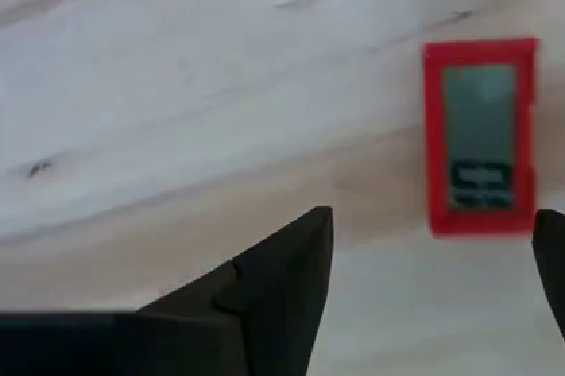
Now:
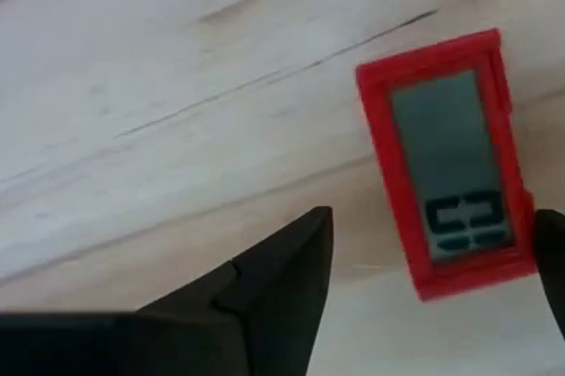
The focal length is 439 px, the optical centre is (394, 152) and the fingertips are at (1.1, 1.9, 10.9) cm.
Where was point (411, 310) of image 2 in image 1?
[425, 247]
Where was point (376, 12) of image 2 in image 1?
[427, 10]
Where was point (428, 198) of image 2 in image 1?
[455, 159]
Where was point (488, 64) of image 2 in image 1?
[526, 64]
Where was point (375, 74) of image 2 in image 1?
[432, 55]
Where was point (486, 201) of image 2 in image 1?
[499, 170]
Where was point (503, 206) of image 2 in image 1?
[512, 178]
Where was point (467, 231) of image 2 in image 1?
[480, 191]
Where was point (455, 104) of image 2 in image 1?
[493, 90]
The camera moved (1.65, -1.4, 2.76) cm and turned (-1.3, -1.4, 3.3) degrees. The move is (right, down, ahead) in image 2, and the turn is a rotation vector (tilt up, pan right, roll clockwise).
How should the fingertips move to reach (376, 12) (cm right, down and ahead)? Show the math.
In image 1: (427, 10)
Lens distortion: small
With the camera's turn undone = (427, 10) rotated by (1.3, 1.4, -3.3) degrees = (429, -3)
Parallax in x = 429 - 376 = 53 px
Pixels from centre = 429 - 394 = 35 px
Depth = (focal length * move right - pixels from centre * move ahead) / parallax = (439 * 1.65 - 35 * 2.76) / 53 = (724.35 - 96.6) / 53 = 627.75 / 53 = 11.8 cm
Right of the camera = (x - centre x) * depth / focal length = (376 - 394) * 11.8 / 439 = -0.5 cm
Down from the camera = (y - centre y) * depth / focal length = (12 - 152) * 11.8 / 439 = -3.8 cm
From the fingertips = (right, down, depth) - fingertips = (-0.5, -3.8, 11.8) - (1.1, 1.9, 10.9) = (-1.6, -5.7, 0.9) cm
Would the fingertips close on that exact spot? no
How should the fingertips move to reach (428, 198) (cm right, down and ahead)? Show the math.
In image 1: (455, 159)
Lens distortion: small
With the camera's turn undone = (455, 159) rotated by (1.3, 1.4, -3.3) degrees = (466, 145)
Parallax in y = 145 - 198 = -53 px
Pixels from centre = 145 - 152 = -7 px
Depth = (focal length * move down - pixels from centre * move ahead) / parallax = (439 * (-1.4) - (-7) * 2.76) / (-53) = (-614.6 - (-19.32)) / (-53) = -595.28 / (-53) = 11.2 cm
Right of the camera = (x - centre x) * depth / focal length = (428 - 394) * 11.2 / 439 = 0.9 cm
Down from the camera = (y - centre y) * depth / focal length = (198 - 152) * 11.2 / 439 = 1.2 cm
From the fingertips = (right, down, depth) - fingertips = (0.9, 1.2, 11.2) - (1.1, 1.9, 10.9) = (-0.2, -0.7, 0.3) cm
Would the fingertips close on that exact spot? maybe
